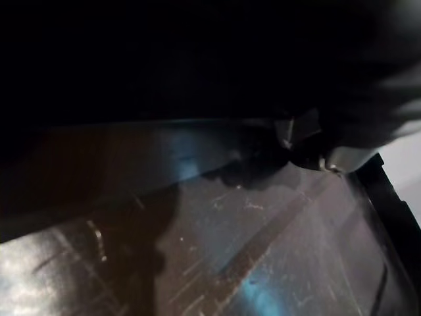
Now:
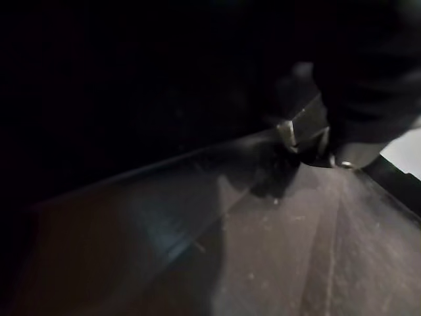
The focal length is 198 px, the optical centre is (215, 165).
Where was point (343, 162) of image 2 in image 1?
on the gripper
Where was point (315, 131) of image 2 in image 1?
on the gripper
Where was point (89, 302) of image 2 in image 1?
on the gripper
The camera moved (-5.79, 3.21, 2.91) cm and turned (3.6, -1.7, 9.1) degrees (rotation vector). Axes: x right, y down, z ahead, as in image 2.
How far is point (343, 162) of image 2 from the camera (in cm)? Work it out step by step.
In image 1: it moves with the camera, so can't triangulate
Depth by eye ≈ 7.3 cm
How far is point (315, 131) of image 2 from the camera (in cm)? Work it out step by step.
In image 1: it moves with the camera, so can't triangulate
Depth by eye ≈ 7.5 cm
